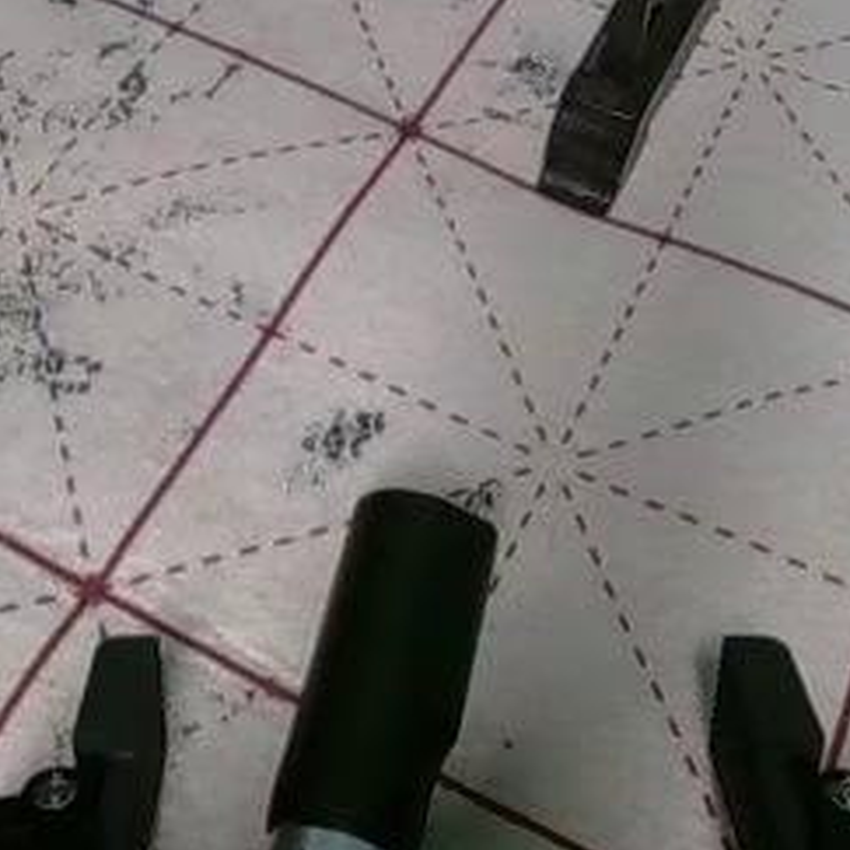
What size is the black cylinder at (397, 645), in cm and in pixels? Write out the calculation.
True size ≈ 4.3 cm
Edge pixels: (346, 830), (439, 500)
Apparent size = sqrt((439 - 346)^2 + (830 - 500)^2) = 343 px
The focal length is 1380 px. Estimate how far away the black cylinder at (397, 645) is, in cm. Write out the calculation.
Distance from the camera = focal length * true size / apparent size = 1380 * 4.3 / 343 = 17.3 cm
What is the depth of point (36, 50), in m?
0.255
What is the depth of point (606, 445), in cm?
20.9
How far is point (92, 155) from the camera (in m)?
0.240
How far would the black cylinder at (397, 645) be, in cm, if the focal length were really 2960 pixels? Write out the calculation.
Distance from the camera = focal length * true size / apparent size = 2960 * 4.3 / 343 = 37.1 cm
